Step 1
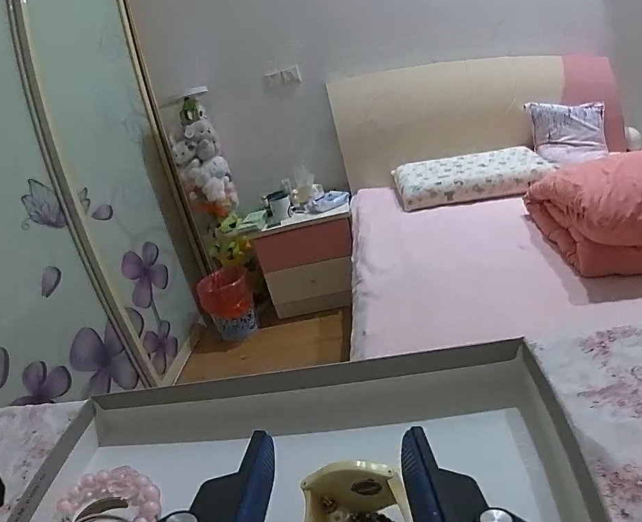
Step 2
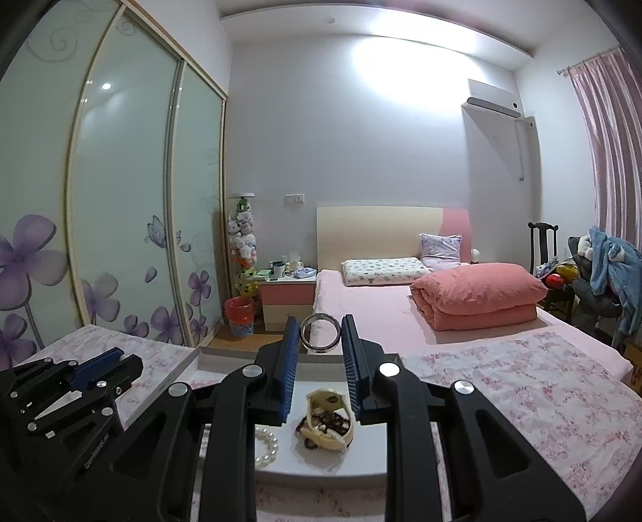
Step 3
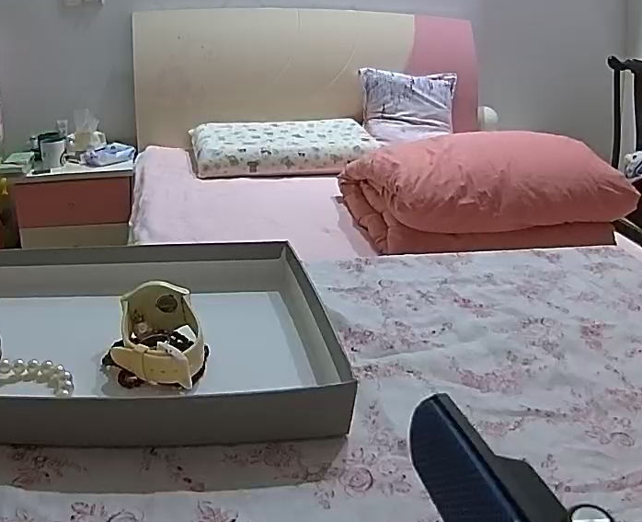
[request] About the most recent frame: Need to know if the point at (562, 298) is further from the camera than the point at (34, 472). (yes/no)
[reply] Yes.
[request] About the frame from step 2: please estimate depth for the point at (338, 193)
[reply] 85in.
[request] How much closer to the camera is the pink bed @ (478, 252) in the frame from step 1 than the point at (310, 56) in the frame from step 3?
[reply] 40in.
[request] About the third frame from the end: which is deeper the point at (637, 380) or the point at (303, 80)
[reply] The point at (303, 80).
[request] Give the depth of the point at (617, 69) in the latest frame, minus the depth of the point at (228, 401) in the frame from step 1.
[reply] 75in.
